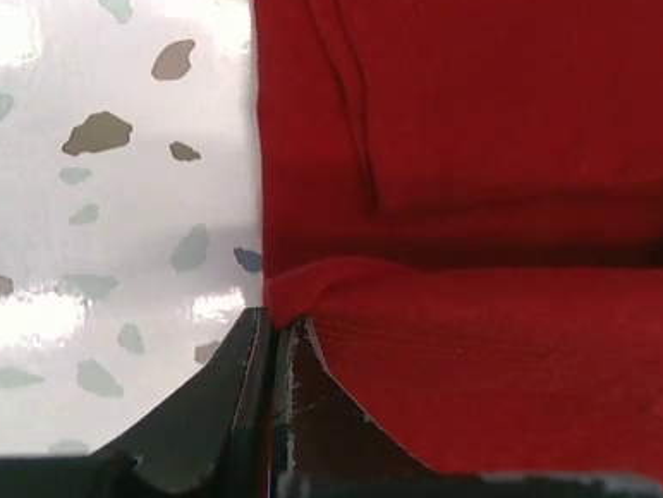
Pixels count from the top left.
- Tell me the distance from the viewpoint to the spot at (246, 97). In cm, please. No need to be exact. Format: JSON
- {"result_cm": 19}
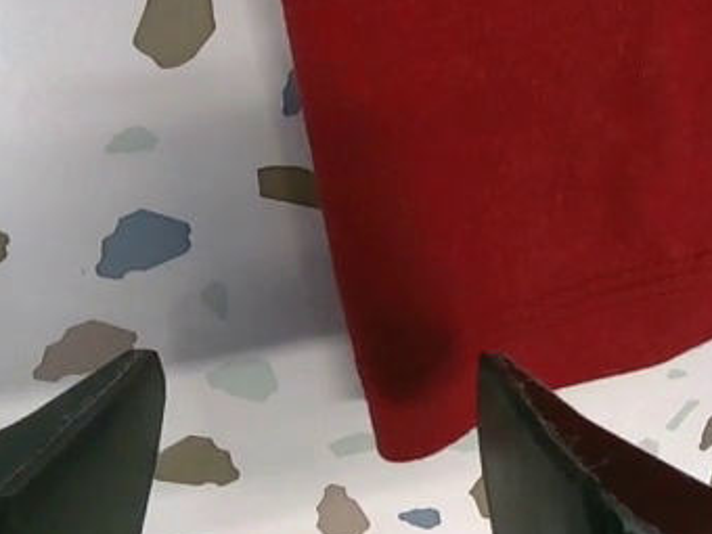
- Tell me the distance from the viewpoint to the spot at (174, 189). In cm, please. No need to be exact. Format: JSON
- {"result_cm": 15}
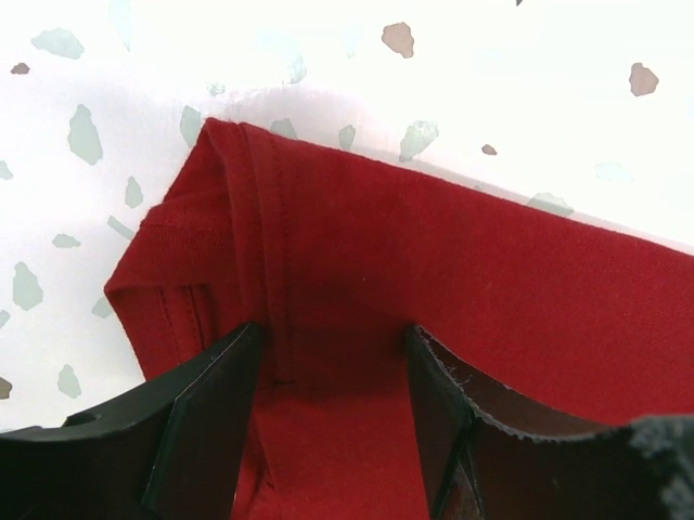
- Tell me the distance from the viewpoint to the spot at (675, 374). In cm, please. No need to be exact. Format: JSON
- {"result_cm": 16}
